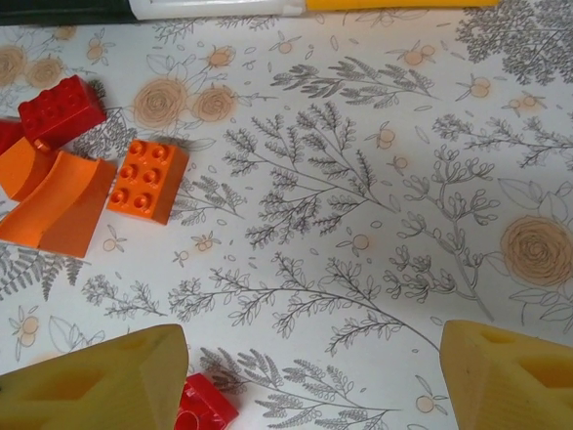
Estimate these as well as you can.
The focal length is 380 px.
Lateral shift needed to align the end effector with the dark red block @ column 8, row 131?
20.7 centimeters to the left
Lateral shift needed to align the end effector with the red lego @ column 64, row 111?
16.6 centimeters to the left
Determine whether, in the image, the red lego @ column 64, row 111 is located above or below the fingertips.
above
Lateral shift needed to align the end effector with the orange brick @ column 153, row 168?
9.6 centimeters to the left
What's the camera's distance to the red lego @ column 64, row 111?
about 25.6 centimeters
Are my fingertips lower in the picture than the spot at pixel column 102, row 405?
no
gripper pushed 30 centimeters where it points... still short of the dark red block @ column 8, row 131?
no
